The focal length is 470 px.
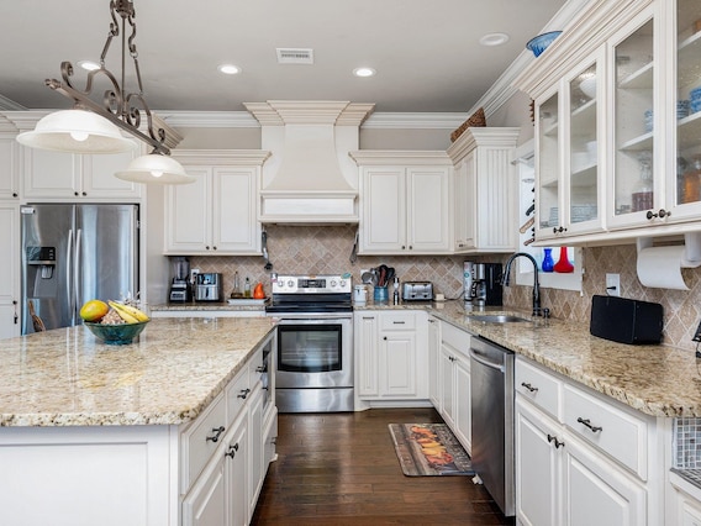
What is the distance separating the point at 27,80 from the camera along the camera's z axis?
3738 millimetres

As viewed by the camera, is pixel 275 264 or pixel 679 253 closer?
pixel 679 253

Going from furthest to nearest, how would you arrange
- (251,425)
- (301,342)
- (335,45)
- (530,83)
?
(301,342) → (335,45) → (530,83) → (251,425)

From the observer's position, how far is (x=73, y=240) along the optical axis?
3744 millimetres

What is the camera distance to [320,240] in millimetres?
4538

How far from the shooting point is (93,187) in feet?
12.6

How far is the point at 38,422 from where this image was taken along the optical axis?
1.05m

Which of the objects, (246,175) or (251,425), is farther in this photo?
(246,175)

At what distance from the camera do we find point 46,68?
350cm

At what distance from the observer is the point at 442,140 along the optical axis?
462 cm

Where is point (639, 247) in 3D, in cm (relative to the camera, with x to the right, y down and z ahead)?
(124, -7, 201)

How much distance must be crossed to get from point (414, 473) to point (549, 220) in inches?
63.2

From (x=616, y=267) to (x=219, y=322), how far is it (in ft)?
7.06

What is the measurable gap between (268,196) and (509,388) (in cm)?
268

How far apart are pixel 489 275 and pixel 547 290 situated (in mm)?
717

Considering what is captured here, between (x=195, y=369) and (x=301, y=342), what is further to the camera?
(x=301, y=342)

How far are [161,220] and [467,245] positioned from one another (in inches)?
104

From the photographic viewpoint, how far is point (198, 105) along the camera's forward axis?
430cm

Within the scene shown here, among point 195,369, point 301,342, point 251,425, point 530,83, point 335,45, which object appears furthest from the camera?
point 301,342

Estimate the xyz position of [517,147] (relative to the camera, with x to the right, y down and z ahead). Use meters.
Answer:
(1.27, -0.87, 3.56)

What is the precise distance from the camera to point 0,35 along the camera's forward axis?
3.00 m

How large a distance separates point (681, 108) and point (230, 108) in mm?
3731

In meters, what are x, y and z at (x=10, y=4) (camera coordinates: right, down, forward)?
(-1.89, -1.44, 2.65)
